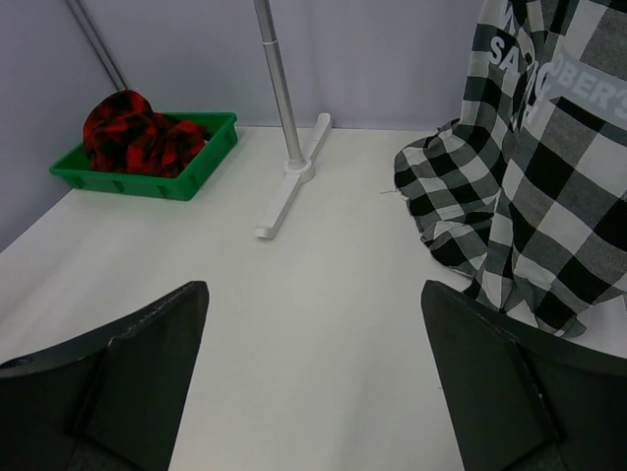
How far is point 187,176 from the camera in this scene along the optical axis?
746 mm

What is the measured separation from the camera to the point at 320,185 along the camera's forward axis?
28.45 inches

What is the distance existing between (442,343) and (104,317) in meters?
0.606

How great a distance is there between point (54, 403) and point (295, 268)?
529 mm

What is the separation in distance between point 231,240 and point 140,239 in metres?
0.189

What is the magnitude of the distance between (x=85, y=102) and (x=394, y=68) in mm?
735

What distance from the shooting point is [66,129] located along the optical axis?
35.44 inches

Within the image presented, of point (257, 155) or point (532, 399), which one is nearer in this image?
point (532, 399)

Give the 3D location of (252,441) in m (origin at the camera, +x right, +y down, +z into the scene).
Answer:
(-0.069, 0.232, 0.429)

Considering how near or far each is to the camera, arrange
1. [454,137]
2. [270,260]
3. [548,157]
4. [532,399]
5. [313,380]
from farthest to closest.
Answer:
[454,137], [270,260], [313,380], [548,157], [532,399]

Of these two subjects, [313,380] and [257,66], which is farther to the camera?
[257,66]

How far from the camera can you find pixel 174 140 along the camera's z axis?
801 mm

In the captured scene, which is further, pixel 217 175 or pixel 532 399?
pixel 217 175

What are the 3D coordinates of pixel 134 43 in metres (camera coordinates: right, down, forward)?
(-0.423, -0.452, 0.908)

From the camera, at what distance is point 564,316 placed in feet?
1.280

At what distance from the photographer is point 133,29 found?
2.883 ft

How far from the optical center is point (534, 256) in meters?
0.372

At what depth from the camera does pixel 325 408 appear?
43.8 cm

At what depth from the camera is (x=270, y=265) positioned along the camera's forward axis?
60.7cm

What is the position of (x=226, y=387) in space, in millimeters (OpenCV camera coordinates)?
(-108, 190, 479)

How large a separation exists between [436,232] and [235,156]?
1.597ft

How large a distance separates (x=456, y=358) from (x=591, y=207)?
266 mm

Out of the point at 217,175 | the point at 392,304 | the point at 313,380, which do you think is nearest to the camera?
the point at 313,380
